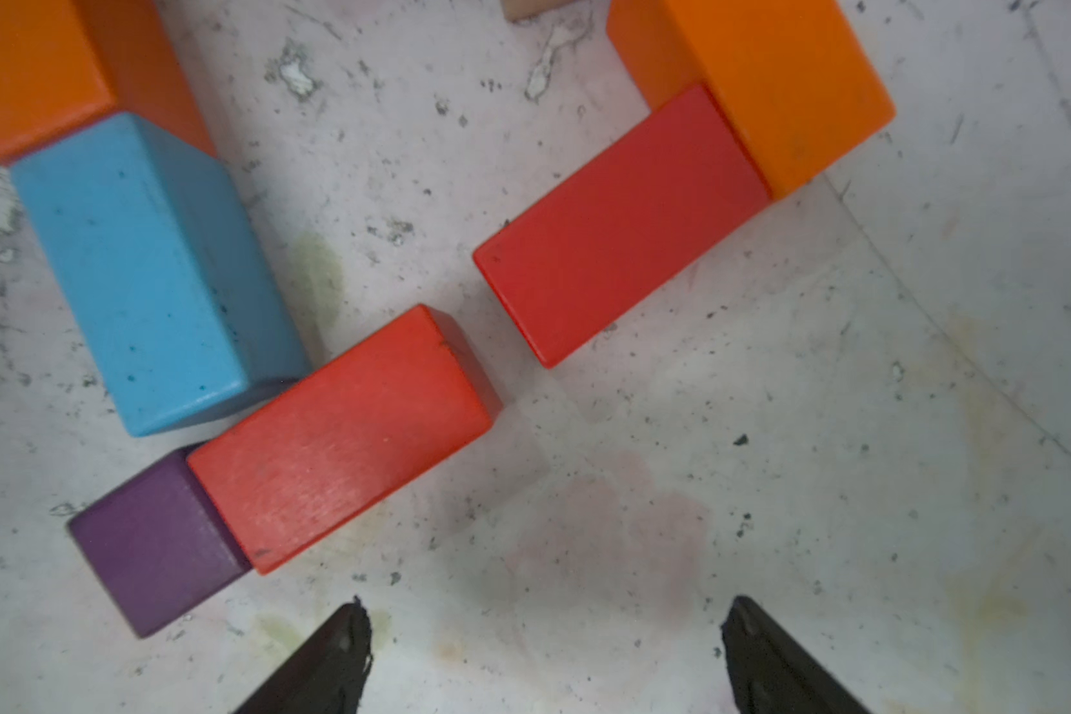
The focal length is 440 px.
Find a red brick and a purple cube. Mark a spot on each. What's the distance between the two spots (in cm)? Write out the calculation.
Red brick: pixel (346, 436), depth ≈ 9.3 cm
Purple cube: pixel (158, 538), depth ≈ 9.5 cm
Gap in the image plane ≈ 4.7 cm
Depth gap = 9.5 - 9.3 = 0.2 cm
Total distance = √(gap in the image plane² + depth gap²) = √(4.7² + 0.2²) = 4.7 cm
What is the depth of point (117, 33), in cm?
9.4
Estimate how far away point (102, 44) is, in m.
0.089
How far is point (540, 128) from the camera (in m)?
0.116
